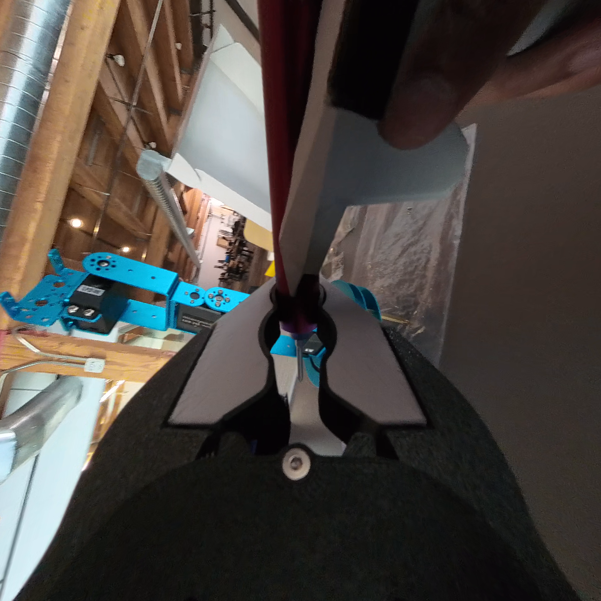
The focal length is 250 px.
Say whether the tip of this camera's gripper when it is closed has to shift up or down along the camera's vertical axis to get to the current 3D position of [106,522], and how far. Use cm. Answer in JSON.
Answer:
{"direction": "down", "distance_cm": 5.4}

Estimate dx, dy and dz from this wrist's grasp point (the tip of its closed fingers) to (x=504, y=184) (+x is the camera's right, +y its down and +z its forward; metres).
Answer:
(0.170, -0.082, 0.058)

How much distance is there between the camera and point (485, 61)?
61 millimetres

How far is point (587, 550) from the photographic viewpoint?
12.8cm

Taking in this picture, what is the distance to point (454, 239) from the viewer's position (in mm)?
242

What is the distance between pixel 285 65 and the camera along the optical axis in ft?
0.25

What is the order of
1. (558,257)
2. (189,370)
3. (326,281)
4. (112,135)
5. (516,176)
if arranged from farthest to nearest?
(112,135) → (516,176) → (558,257) → (326,281) → (189,370)

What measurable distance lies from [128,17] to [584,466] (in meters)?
5.82

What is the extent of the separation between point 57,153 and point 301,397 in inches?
121.19

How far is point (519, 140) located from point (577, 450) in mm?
226

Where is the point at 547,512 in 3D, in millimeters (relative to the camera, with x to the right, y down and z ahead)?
(141, 121, 144)

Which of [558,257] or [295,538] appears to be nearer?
[295,538]

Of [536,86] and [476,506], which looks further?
[536,86]

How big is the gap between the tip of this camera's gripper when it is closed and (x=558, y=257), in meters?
0.17

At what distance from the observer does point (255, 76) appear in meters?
0.63

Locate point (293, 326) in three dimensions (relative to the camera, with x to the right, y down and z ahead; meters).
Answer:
(-0.003, 0.012, 0.116)

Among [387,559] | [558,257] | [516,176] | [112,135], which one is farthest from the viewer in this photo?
[112,135]

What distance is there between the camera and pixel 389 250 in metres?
0.33

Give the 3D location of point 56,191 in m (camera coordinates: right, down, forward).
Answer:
(-2.212, -0.985, 2.283)

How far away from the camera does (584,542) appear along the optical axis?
12.9 cm

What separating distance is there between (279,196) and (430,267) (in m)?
0.22

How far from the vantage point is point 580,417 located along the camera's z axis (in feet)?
0.46

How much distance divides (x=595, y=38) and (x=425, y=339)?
21.1cm

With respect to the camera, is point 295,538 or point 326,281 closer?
point 295,538

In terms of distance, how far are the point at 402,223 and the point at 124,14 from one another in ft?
18.36

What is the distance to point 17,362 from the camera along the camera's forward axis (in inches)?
83.27

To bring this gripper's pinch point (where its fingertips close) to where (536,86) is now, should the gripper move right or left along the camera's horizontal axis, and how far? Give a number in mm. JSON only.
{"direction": "right", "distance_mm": 84}
